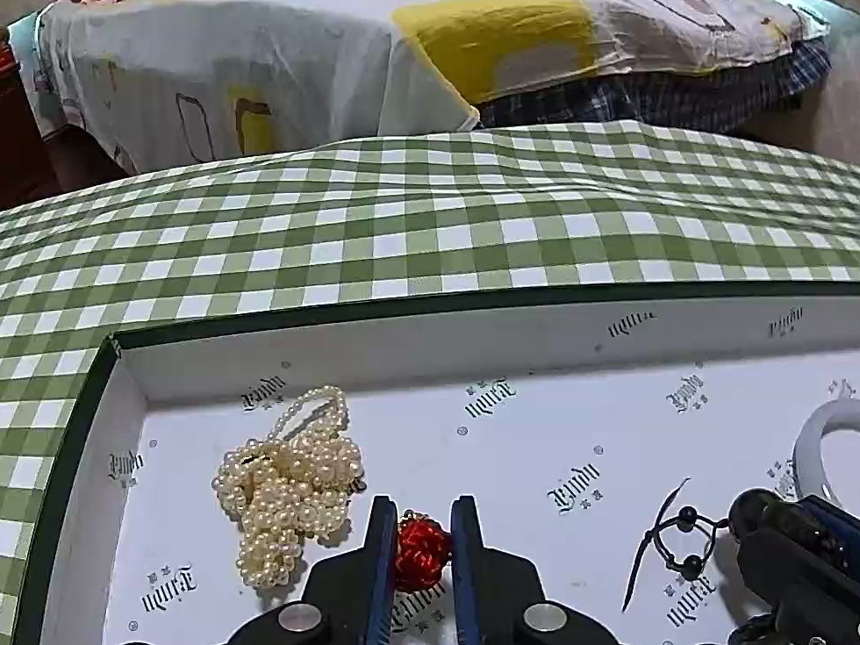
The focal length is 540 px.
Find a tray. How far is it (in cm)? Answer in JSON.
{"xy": [567, 410], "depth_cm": 17.4}
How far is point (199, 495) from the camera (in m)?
0.158
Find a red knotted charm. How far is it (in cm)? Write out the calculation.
Location: (421, 552)
Endpoints: (419, 590), (426, 516)
Apparent size = sqrt((426 - 419)^2 + (590 - 516)^2) = 74 px
Physical size: about 1.8 cm
Distance from the camera = focal length * physical size / apparent size = 540 * 1.8 / 74 = 13.1 cm
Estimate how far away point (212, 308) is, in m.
0.219
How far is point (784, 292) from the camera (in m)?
0.169
